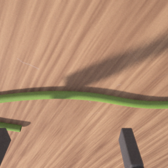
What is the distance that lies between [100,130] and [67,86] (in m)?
0.056

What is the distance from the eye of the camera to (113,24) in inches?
3.19

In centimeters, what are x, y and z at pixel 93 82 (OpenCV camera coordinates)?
(0.7, -0.1, 10.4)

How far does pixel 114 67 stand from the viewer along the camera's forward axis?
0.318ft

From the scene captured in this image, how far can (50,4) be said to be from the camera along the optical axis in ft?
0.247

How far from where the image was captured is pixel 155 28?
82 millimetres

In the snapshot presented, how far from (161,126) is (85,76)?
0.278 feet

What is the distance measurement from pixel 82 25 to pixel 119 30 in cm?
2.1

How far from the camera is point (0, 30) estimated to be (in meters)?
0.083

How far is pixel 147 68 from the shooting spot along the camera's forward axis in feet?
0.319

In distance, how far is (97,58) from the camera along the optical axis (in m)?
0.093

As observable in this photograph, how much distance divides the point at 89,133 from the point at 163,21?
10.4cm

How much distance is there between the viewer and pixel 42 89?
0.107m

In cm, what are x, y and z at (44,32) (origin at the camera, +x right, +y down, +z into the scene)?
(-2.2, -2.8, 8.3)

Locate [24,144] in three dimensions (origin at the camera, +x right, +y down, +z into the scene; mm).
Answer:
(-58, 59, 148)

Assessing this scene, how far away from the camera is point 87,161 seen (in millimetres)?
168
